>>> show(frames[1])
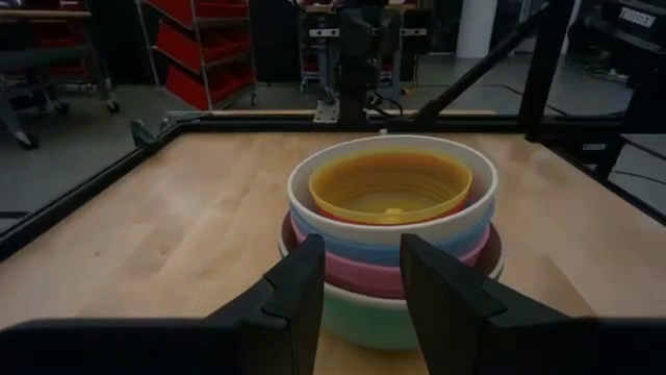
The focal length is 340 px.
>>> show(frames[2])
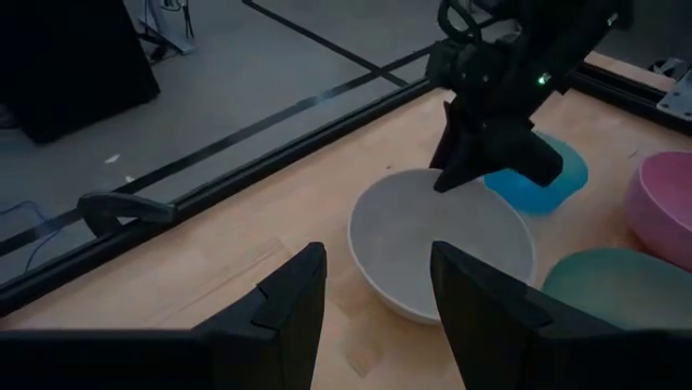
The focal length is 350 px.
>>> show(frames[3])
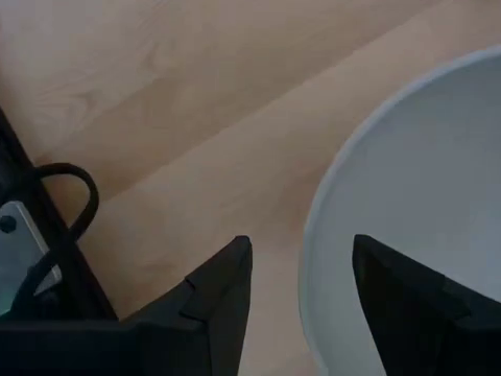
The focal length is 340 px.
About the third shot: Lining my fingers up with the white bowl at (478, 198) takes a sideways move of 0.09m to the right.
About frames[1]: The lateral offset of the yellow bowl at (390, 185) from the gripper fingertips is 0.04m to the right.
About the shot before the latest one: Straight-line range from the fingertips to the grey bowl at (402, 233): 0.28m.
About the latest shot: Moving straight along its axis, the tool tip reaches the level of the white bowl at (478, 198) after 0.06m.
